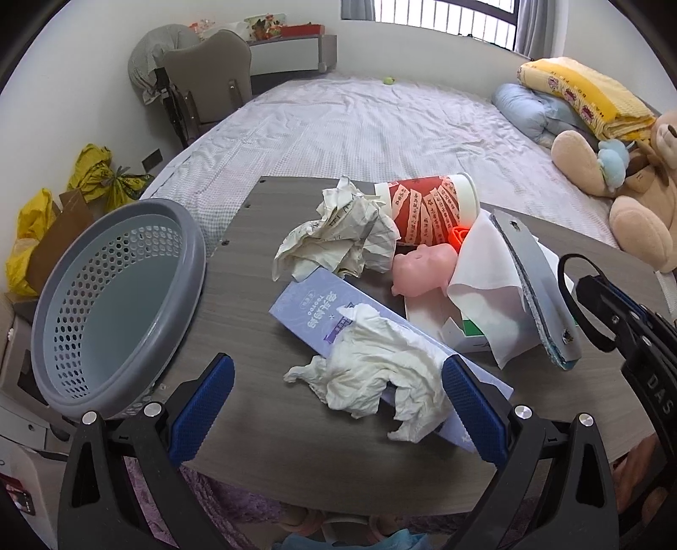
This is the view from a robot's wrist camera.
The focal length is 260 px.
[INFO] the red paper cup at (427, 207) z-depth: 182 millimeters
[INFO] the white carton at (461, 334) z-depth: 151 millimeters
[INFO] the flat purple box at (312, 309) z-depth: 152 millimeters
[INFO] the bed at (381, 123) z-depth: 640 millimeters
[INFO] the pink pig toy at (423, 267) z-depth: 164 millimeters
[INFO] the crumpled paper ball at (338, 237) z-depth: 160 millimeters
